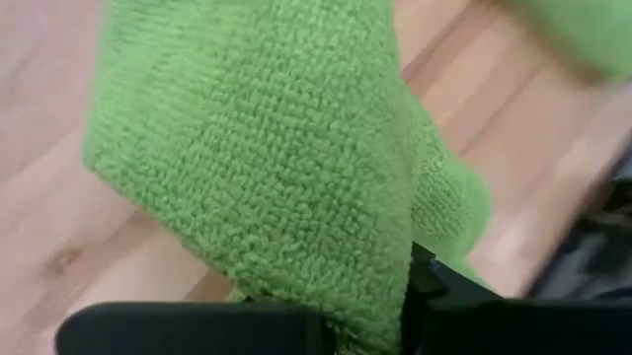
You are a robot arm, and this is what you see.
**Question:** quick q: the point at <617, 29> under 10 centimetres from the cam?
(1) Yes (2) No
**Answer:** (2)

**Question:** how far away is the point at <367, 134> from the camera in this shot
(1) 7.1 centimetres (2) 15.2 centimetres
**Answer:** (1)

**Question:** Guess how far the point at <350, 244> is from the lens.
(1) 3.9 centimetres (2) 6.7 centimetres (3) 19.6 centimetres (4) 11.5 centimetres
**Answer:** (2)

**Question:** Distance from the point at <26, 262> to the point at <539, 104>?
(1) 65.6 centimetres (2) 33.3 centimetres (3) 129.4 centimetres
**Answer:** (2)

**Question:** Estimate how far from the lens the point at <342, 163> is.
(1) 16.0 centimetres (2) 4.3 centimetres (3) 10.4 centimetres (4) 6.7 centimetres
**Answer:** (4)

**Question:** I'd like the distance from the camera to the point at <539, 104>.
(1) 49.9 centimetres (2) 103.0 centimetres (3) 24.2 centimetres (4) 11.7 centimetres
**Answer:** (3)

